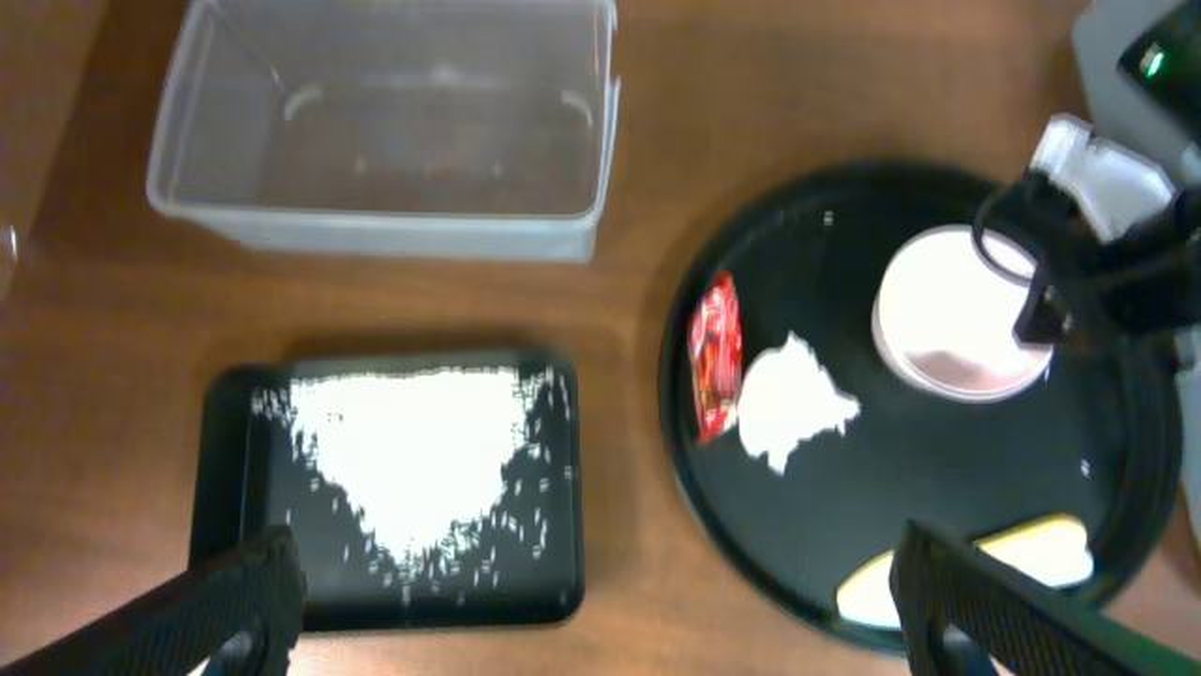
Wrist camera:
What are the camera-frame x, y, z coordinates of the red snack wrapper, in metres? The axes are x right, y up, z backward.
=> [0.080, 0.007, -0.433]
